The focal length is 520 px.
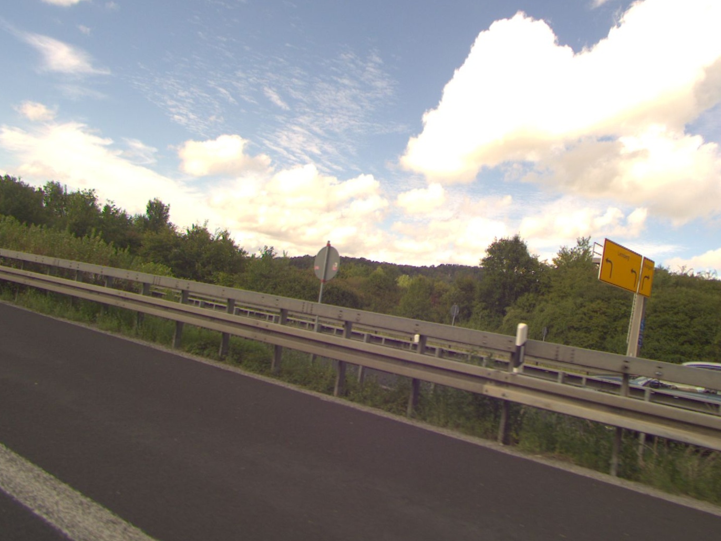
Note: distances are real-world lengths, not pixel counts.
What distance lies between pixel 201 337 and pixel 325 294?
873 inches

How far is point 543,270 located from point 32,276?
46.5 metres

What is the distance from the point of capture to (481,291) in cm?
5169

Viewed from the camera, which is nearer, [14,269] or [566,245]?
[14,269]

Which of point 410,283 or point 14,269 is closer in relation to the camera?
point 14,269

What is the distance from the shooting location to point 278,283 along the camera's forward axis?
3395 cm

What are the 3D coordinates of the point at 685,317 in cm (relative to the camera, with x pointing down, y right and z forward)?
(333, 2393, 3573)

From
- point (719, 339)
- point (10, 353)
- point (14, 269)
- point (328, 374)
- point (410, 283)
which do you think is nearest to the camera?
point (10, 353)

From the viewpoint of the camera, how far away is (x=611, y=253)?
30.0 m

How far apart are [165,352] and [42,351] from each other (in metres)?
1.86

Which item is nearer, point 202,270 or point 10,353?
point 10,353

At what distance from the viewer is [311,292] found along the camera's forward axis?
106 ft

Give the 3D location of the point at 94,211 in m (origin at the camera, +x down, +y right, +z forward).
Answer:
(-7.37, -34.32, 72.69)

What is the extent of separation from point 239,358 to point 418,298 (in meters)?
50.9

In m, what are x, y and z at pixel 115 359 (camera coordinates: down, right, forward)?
(1.20, -3.36, 7.61)

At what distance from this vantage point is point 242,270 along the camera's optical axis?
42567 millimetres

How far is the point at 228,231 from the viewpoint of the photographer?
47299mm

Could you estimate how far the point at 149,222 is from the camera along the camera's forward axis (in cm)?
8019

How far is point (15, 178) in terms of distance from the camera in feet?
218

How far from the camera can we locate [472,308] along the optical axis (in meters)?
54.5

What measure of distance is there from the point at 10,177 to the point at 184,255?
4503 centimetres

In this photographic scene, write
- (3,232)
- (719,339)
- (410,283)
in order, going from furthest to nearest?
(410,283)
(719,339)
(3,232)

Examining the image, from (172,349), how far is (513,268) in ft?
149
